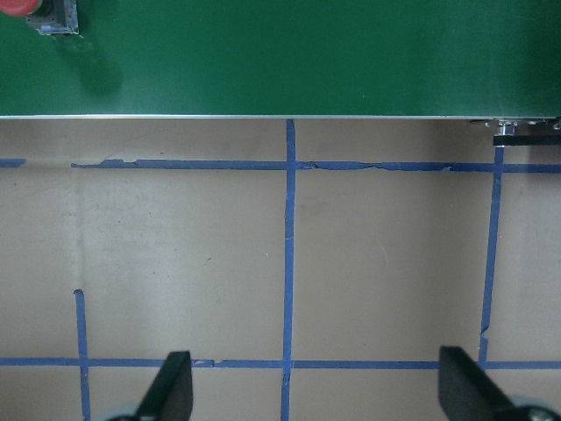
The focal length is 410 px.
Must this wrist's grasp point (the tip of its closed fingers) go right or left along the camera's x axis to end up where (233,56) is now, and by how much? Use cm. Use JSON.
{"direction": "left", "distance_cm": 5.7}

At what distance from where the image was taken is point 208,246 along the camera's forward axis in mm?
476

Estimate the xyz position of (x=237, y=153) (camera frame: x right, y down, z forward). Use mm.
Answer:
(-50, -64, 462)

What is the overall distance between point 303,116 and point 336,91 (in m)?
0.038

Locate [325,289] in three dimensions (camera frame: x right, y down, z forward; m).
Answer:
(0.051, 0.094, 0.484)

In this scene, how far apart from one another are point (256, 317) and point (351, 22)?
335mm

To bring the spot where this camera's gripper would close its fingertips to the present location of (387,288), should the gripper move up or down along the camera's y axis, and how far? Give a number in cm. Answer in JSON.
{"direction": "down", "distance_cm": 3.5}

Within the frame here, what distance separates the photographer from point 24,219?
471 mm

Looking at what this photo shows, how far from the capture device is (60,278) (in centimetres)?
48.1

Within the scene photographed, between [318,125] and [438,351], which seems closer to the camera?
[318,125]

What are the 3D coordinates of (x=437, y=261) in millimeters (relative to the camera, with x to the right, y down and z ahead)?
(183, 60, 480)

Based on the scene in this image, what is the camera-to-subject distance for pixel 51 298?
1.587ft

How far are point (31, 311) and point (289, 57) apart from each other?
0.419 m

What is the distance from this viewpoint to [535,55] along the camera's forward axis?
0.379 meters

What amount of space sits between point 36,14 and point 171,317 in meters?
0.337

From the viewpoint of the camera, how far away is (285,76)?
0.381 m

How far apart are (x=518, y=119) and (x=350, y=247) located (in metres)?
0.215

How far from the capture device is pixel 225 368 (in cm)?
49.7

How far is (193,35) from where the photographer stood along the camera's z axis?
1.235ft

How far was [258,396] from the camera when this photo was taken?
1.646 ft

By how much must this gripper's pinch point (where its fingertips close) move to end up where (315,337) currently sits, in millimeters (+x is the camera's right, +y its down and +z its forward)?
(28, 95, 332)

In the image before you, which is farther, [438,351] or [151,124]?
[438,351]

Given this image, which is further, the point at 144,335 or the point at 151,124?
the point at 144,335

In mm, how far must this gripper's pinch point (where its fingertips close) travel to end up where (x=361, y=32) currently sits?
316

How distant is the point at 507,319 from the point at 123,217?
47.1 cm
